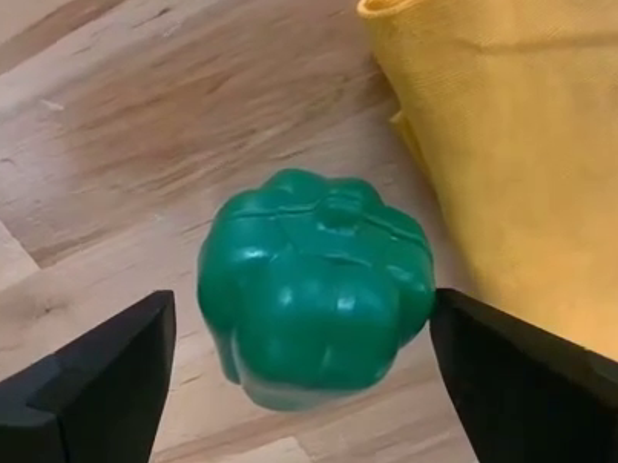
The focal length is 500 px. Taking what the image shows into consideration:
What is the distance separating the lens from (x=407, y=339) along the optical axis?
0.10 metres

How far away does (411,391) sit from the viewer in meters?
0.15

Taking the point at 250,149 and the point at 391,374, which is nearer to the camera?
the point at 250,149

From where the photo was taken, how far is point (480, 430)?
0.296 ft

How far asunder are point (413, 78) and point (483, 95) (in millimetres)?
15

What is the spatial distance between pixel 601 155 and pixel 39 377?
0.375 feet

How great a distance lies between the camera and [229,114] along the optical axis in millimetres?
110

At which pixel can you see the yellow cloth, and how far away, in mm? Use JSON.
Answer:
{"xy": [560, 147], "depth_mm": 108}

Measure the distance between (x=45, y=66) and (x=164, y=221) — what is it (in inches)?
1.72

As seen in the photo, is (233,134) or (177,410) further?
(177,410)

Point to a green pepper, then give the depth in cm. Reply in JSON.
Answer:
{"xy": [316, 281], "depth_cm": 8.5}

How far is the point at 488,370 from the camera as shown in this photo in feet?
0.28

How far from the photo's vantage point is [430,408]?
15.9 cm

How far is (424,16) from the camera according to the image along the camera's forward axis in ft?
0.28

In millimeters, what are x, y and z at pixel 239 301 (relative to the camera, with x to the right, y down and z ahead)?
(-12, 12, 89)

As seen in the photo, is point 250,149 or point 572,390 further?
point 250,149

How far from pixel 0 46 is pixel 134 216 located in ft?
0.15

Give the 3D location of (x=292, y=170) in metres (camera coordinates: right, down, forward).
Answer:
(-0.004, -0.013, 0.103)

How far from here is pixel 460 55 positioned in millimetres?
90
